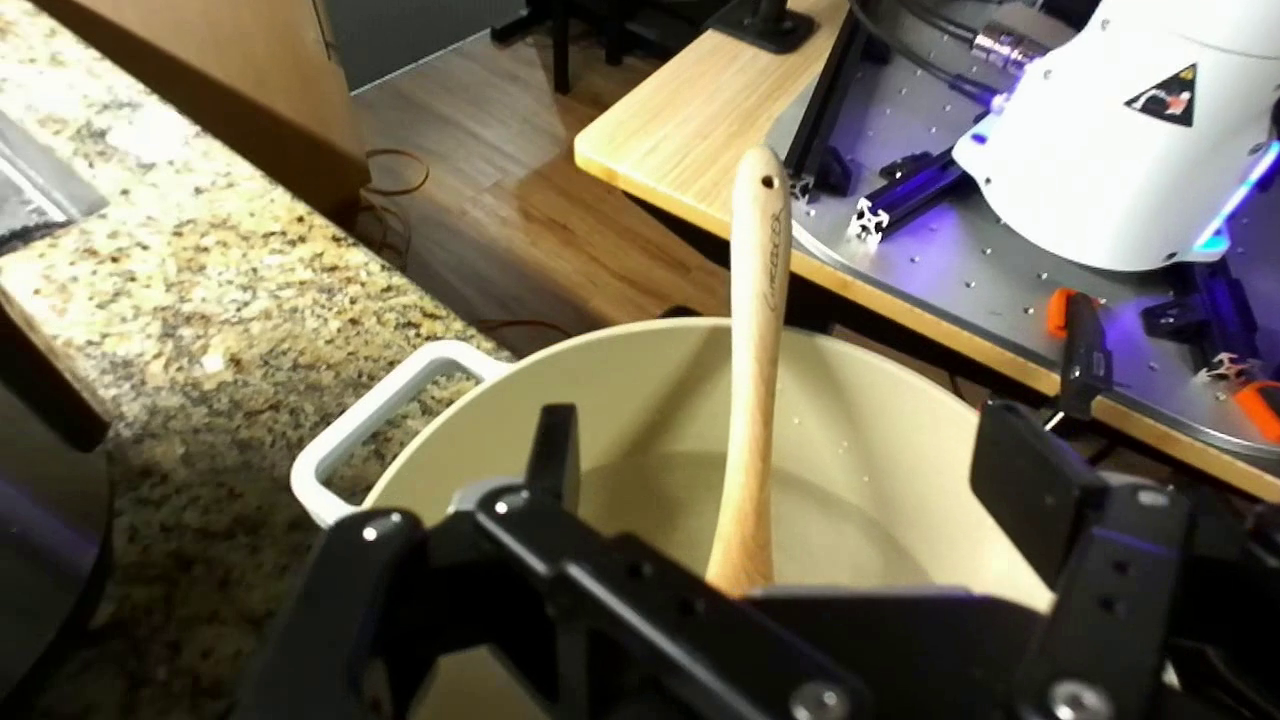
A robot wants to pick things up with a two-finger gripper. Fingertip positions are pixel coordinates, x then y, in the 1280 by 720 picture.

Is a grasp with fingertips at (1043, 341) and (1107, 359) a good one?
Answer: Yes

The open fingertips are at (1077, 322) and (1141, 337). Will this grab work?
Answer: No

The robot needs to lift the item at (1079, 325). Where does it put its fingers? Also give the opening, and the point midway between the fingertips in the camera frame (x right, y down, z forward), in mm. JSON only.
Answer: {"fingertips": [[1023, 343], [1128, 376]], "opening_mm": 61, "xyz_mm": [262, -1, 447]}

